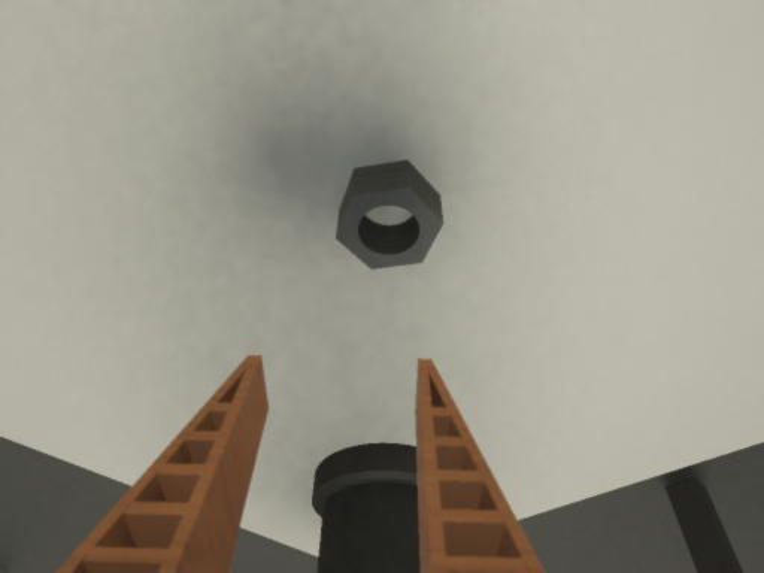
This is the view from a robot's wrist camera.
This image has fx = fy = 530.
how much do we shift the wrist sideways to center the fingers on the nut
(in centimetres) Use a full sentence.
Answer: Relative to the jaws, the side-to-side position of the nut is 1.1 cm right.
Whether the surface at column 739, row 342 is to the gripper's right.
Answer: yes
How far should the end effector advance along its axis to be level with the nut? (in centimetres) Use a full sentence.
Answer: Depth-wise, along the approach, the nut lies in front of the fingers by 9.1 cm.
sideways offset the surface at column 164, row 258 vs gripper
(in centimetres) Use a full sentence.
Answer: In the left-right direction, the surface at column 164, row 258 is displaced from the claw by 8.0 cm left.
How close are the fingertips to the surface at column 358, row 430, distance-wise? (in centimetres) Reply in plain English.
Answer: Distance from the fingertips to the surface at column 358, row 430: 20.0 cm.
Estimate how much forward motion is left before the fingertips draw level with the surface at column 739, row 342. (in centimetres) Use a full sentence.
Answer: Projected onto the approach axis, the distance from the fingertips to the surface at column 739, row 342 comes to 11.4 cm.
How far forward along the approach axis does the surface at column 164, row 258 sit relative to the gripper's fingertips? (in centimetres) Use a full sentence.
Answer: The approach depth from the fingertips to the surface at column 164, row 258 is about 10.2 cm.
